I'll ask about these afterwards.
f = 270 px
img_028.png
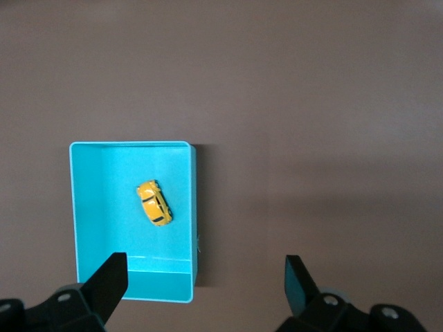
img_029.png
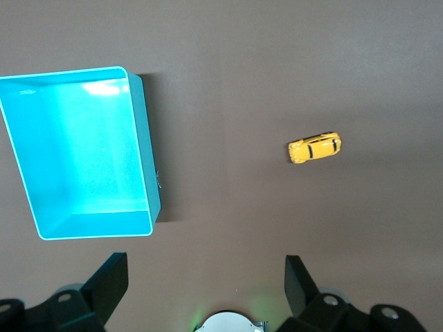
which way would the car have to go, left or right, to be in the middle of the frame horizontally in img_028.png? right
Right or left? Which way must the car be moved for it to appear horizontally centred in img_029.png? left
